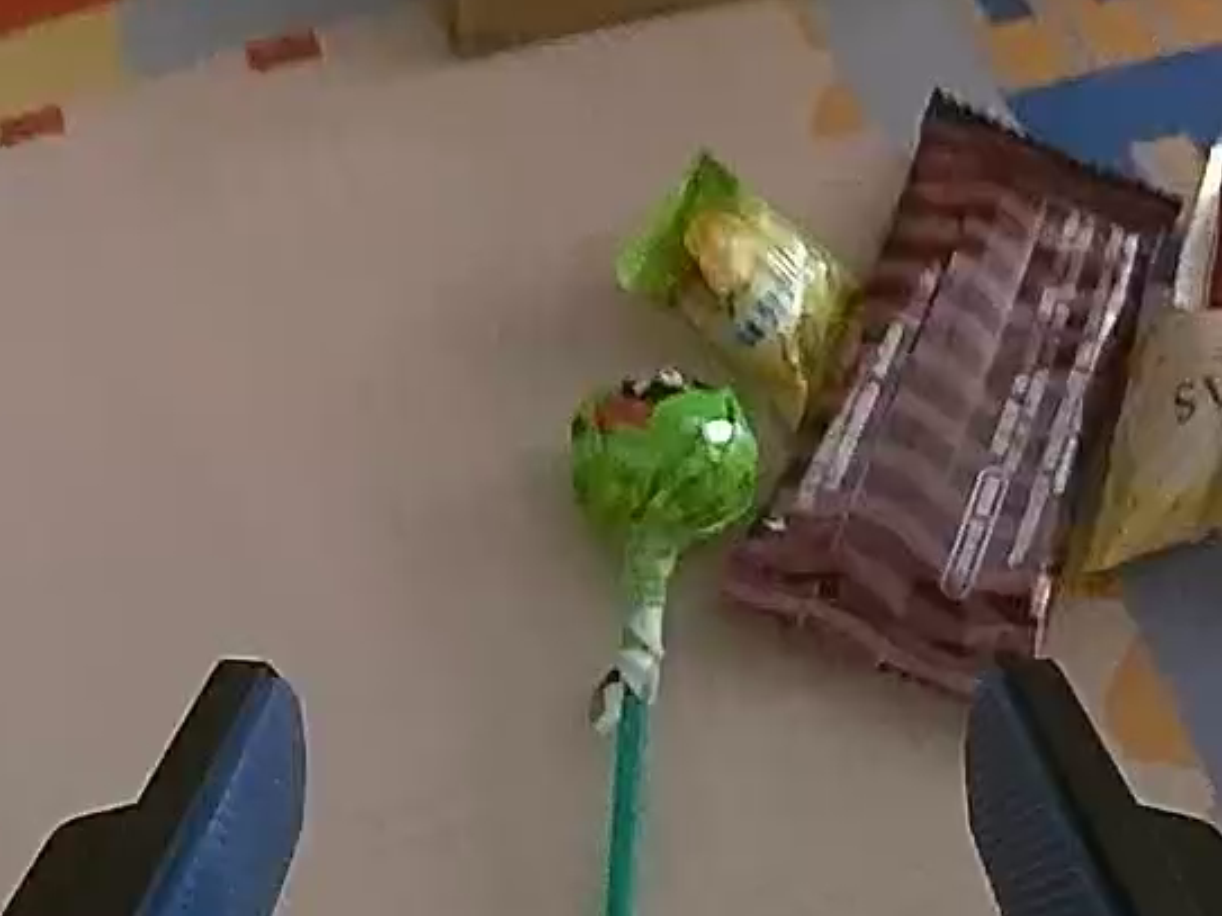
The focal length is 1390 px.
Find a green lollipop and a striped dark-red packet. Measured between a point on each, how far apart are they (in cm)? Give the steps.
Green lollipop: at (669, 467), depth ≈ 18.0 cm
Striped dark-red packet: at (957, 435), depth ≈ 19.4 cm
Difference in the image plane ≈ 4.2 cm
Depth difference = 19.4 - 18.0 = 1.4 cm
Straight-line distance = √(difference in the image plane² + depth difference²) = √(4.2² + 1.4²) = 4.4 cm
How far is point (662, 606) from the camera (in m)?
0.191
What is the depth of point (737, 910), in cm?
16.9
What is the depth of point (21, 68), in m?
0.247
